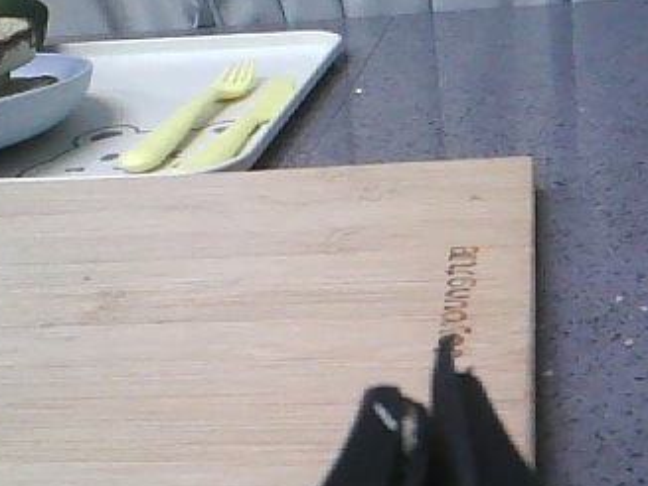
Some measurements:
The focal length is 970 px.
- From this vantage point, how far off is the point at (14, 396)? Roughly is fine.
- 293 mm
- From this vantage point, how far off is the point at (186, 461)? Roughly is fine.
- 253 mm
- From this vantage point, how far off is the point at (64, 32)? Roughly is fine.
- 833 mm
